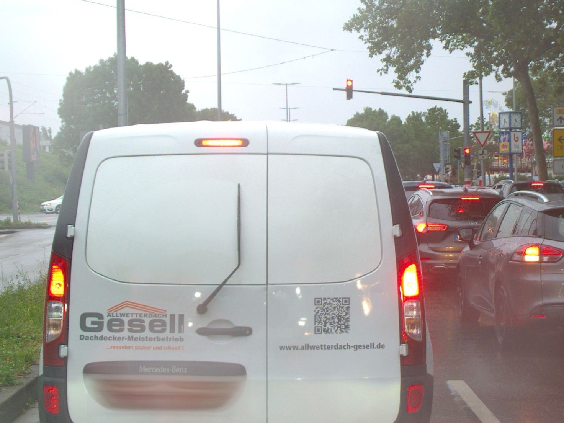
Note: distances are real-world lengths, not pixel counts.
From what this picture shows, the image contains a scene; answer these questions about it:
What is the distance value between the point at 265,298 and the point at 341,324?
0.33 m

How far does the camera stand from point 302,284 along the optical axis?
5489 mm

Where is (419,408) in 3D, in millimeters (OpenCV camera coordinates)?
(581, 824, 5518)

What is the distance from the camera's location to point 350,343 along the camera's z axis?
5.48 meters

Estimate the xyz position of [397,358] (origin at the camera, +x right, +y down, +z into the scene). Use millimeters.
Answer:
(486, 615, 5529)

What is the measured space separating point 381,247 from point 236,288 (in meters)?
0.63

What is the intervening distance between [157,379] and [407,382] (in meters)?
1.04

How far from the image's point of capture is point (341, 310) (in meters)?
5.49

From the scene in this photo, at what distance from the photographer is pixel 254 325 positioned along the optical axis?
5500 millimetres

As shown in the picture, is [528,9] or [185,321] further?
[528,9]

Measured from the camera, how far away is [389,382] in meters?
5.50

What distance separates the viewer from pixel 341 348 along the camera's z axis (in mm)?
5495

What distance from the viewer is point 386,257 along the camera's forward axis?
5.54 metres

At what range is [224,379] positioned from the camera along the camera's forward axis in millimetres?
5466

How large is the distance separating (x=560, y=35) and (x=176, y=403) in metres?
34.5

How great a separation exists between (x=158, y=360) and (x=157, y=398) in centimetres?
16

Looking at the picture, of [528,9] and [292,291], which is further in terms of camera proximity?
[528,9]

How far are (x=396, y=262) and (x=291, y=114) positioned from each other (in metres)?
0.77

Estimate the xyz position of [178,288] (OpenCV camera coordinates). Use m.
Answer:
(-0.43, 0.32, 5.50)

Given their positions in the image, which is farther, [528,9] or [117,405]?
[528,9]

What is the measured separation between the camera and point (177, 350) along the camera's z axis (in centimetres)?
545
